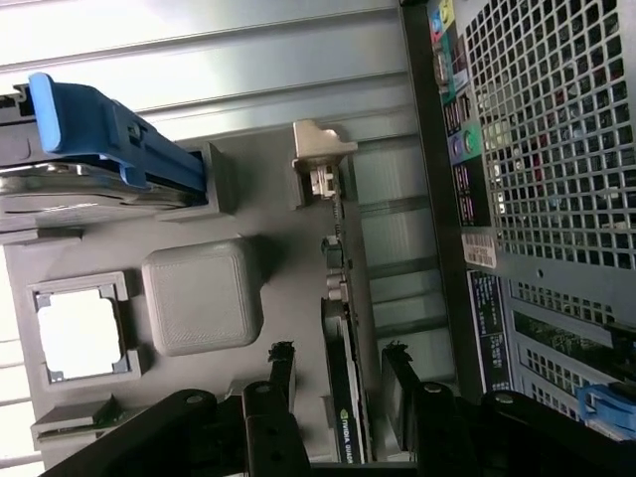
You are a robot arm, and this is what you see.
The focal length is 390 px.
the spot at column 599, row 442 distance from viewpoint = 8.0 cm
camera range to the gpu at column 341, row 309 = 17.4 cm
measured depth of the blue caddy at column 99, row 127 = 9.2 cm
